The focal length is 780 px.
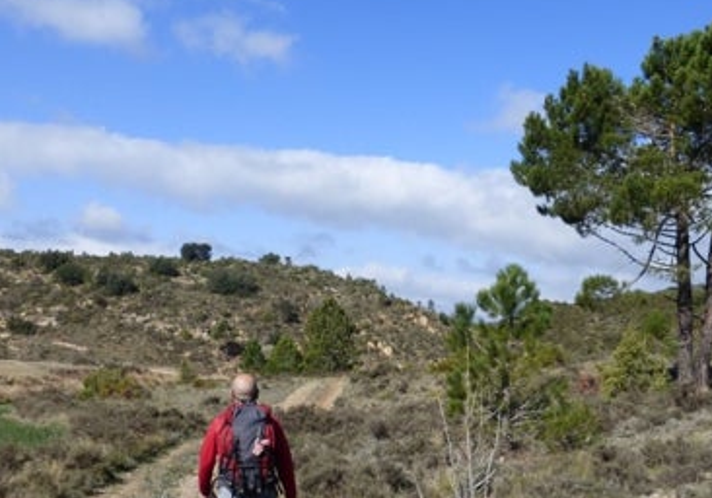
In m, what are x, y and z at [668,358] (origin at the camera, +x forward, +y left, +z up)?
(30.32, -12.57, -4.43)

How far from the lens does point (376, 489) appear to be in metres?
13.2

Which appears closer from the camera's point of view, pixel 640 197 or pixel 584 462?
pixel 584 462

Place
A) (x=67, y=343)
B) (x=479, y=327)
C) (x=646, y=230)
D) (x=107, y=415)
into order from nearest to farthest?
(x=479, y=327) → (x=646, y=230) → (x=107, y=415) → (x=67, y=343)

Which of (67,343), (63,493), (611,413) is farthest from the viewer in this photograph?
(67,343)

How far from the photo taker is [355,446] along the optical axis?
19162mm

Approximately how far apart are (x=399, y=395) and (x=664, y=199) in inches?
650

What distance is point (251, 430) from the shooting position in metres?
7.66

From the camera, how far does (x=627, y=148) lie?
23625 mm

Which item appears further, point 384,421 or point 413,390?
point 413,390

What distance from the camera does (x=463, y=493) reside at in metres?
11.8

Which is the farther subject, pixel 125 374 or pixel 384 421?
pixel 125 374

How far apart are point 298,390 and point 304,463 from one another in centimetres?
2519

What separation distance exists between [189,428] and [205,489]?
1913 cm

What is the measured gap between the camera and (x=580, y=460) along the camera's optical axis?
1343 cm

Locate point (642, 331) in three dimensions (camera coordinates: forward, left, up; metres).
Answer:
(25.64, -9.73, -2.81)

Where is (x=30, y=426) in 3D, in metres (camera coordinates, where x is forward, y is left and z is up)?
(25.78, 10.51, -5.81)

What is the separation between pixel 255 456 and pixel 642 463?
8.23 meters

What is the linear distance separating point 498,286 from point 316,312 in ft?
138

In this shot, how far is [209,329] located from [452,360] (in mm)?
69795

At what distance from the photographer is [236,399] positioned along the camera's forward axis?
7.90 metres

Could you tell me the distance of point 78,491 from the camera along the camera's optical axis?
1507cm

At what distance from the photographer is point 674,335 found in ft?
113
